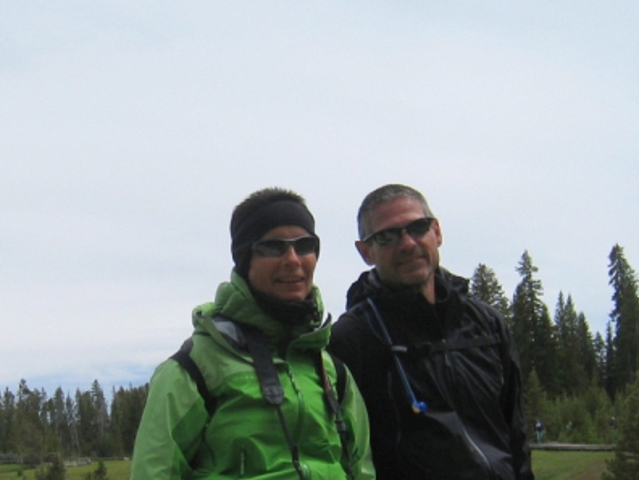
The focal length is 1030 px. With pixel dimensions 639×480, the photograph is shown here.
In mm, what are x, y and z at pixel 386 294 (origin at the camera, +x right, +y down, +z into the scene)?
(214, 186, 3506)

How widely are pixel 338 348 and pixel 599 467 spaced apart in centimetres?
4381

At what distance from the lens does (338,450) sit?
9.66 ft

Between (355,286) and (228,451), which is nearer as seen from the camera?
(228,451)

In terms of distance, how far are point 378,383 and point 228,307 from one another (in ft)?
2.23

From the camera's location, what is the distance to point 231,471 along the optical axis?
2.76 metres

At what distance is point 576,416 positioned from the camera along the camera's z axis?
6935 centimetres

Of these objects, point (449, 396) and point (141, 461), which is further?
point (449, 396)

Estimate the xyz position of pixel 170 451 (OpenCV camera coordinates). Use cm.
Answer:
(-39, 55, 264)

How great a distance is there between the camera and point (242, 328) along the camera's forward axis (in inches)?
115

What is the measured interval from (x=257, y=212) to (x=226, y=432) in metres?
0.68

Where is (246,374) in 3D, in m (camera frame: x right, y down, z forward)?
(-0.20, 0.37, 2.79)

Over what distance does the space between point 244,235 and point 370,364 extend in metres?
0.65

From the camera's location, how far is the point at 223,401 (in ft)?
9.11

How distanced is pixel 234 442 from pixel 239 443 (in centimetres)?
1

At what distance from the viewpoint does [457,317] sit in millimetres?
3543

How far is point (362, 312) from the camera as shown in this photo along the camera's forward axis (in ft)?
11.5

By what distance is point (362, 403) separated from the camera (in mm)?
3161

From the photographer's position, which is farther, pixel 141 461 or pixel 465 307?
pixel 465 307

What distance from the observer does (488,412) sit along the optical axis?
3.47 m

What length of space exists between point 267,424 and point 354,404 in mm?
391
